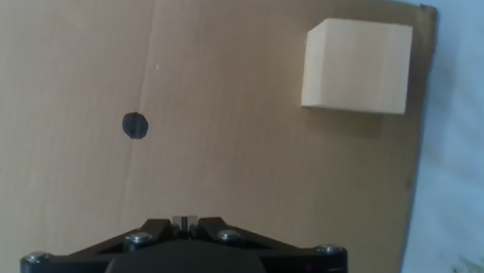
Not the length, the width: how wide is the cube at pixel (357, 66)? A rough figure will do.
Roughly 76 mm.

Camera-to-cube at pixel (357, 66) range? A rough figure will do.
About 315 mm from the camera.

